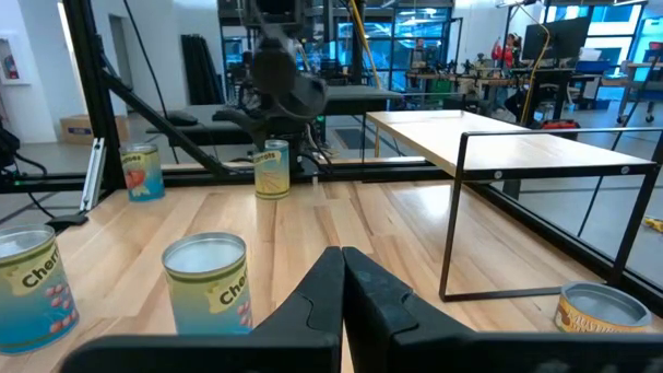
* **the tin at pixel (x=595, y=310) camera distance:** 323 millimetres
* **required lateral move for the tin at pixel (x=595, y=310):** right
